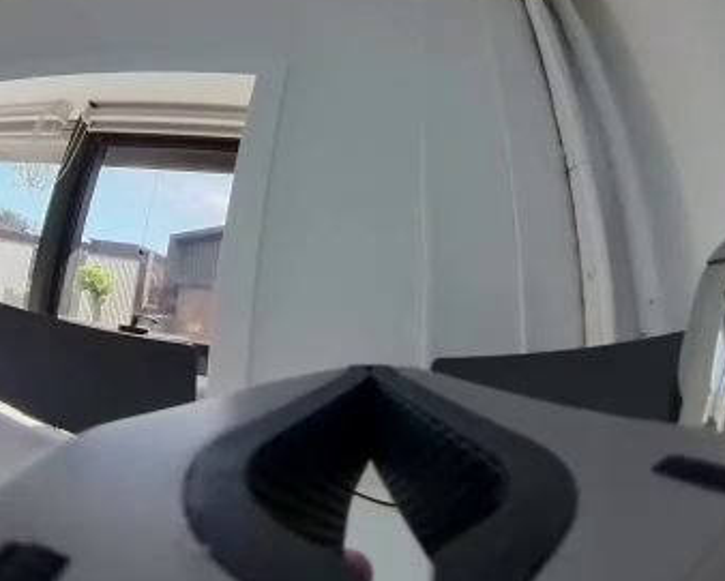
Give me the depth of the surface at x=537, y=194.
approximately 94.1 centimetres
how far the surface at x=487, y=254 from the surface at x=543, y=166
approximately 40.6 centimetres
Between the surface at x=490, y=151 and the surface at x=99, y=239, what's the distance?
approximately 142.2 centimetres
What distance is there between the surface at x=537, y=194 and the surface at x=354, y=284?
approximately 66.5 centimetres
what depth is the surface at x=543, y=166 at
approximately 95.4 centimetres
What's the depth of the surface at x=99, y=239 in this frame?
approximately 101.0 centimetres
